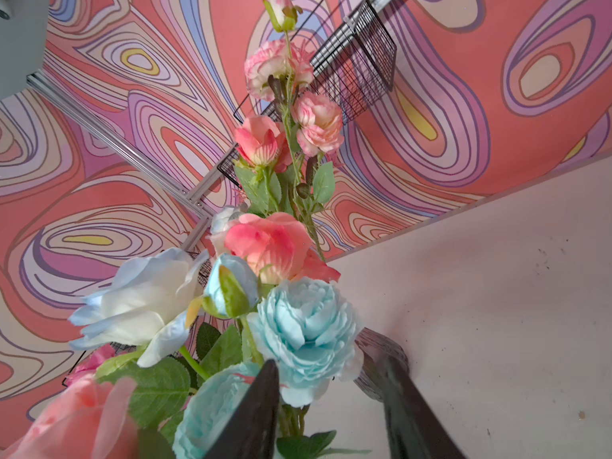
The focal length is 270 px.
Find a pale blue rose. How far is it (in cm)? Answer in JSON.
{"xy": [305, 323], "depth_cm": 15.2}
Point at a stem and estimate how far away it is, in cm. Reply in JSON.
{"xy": [193, 363], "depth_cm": 20.4}
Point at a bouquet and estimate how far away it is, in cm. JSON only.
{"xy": [146, 400], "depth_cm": 19.1}
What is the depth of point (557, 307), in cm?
39.4
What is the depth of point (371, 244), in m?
0.834
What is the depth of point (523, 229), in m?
0.505
